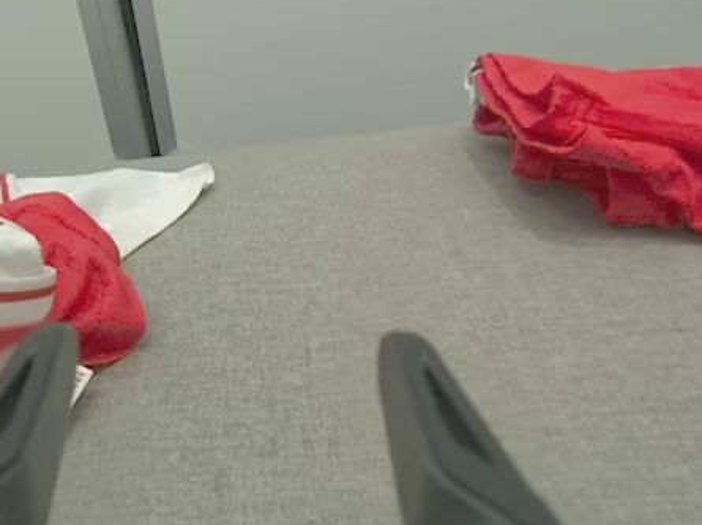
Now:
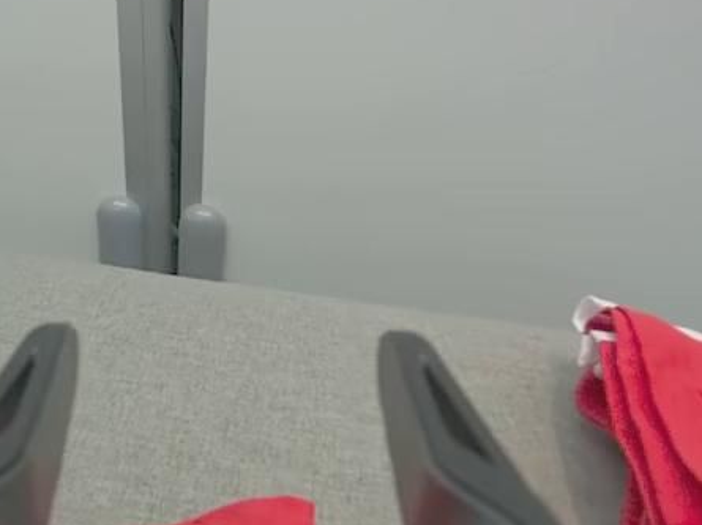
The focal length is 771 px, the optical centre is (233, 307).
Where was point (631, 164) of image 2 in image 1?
[510, 24]
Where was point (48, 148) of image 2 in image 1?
[41, 131]
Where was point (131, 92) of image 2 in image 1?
[100, 64]
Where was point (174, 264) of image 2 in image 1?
hidden
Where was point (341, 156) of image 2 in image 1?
[281, 76]
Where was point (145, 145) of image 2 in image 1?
[121, 108]
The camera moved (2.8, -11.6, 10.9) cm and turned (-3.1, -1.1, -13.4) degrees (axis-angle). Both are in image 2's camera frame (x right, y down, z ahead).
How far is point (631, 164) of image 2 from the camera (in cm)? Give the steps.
In image 1: (510, 24)
Lens distortion: small
With the camera's turn undone = (510, 24) rotated by (3.1, 1.1, 13.4) degrees = (597, 50)
Disparity in y = 50 − 164 = -114 px
Pixels from centre = 50 − 307 = -257 px
Depth = (focal length × move down − pixels from centre × move ahead) ÷ disparity = (771 × (-11.6) − (-257) × 10.9) ÷ (-114) = (-8943.6 − (-2801.3)) ÷ (-114) = -6142.3 ÷ (-114) = 53.9 cm
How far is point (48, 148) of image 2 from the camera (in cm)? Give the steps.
In image 1: (41, 131)
Lens distortion: small
With the camera's turn undone = (41, 131) rotated by (3.1, 1.1, 13.4) degrees = (105, 49)
Disparity in y = 49 − 148 = -99 px
Pixels from centre = 49 − 307 = -258 px
Depth = (focal length × move down − pixels from centre × move ahead) ÷ disparity = (771 × (-11.6) − (-258) × 10.9) ÷ (-99) = (-8943.6 − (-2812.2)) ÷ (-99) = -6131.4 ÷ (-99) = 61.9 cm
